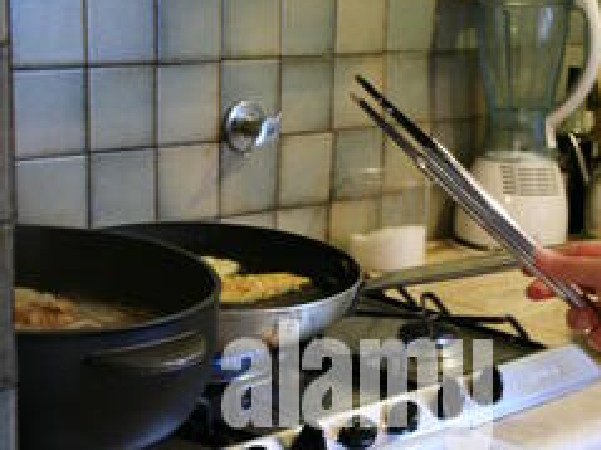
<question>In three-dimensional space, how far apart are the blender jug at (x=526, y=91) and the black pot at (x=111, y=363)?</question>
<answer>1.16 metres</answer>
